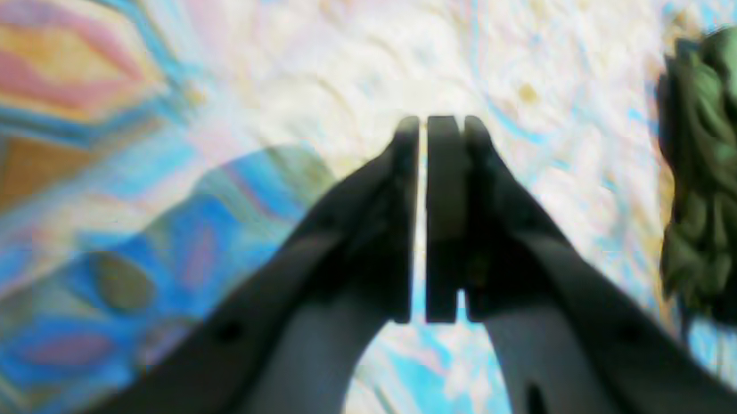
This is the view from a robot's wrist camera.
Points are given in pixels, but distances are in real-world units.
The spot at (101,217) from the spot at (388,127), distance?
3.4 inches

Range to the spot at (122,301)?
4.9 inches

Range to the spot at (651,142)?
11.0 inches

